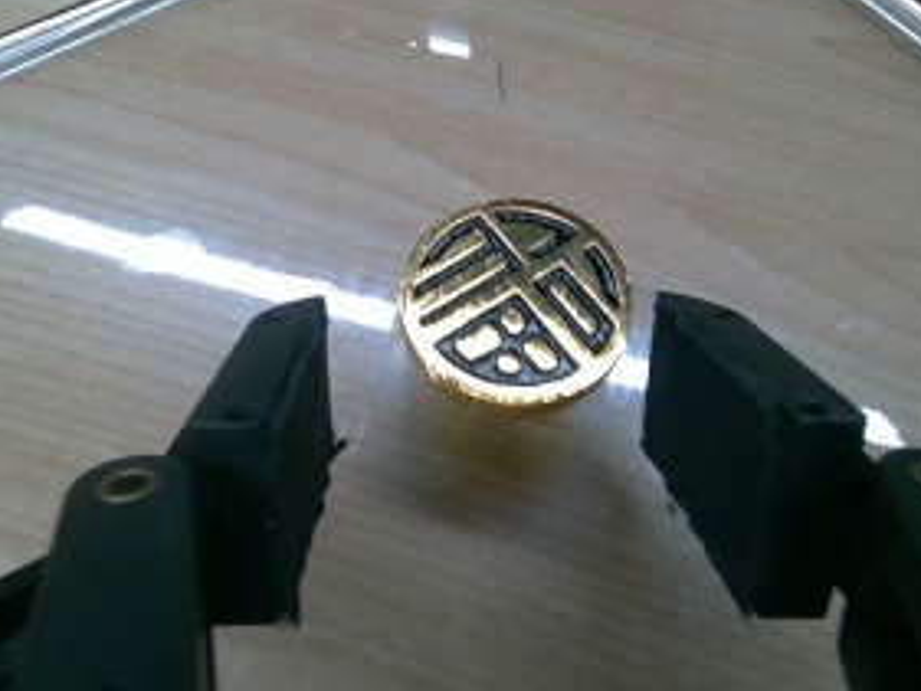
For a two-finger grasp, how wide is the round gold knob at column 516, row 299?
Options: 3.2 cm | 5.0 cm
3.2 cm
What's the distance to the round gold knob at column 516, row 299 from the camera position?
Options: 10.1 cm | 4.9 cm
10.1 cm
